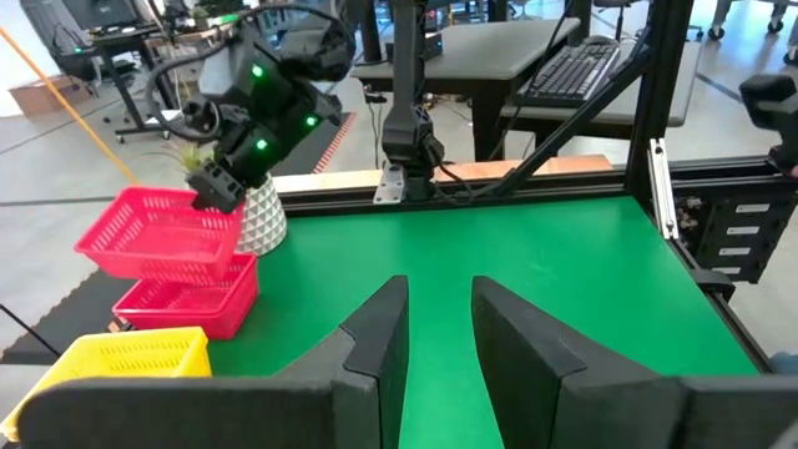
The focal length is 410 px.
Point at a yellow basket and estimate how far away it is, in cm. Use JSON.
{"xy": [165, 353], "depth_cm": 44.6}
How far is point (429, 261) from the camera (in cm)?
59.5
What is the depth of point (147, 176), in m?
3.181
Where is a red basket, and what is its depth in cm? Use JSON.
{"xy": [153, 238], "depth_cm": 50.6}
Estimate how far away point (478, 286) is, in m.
0.101
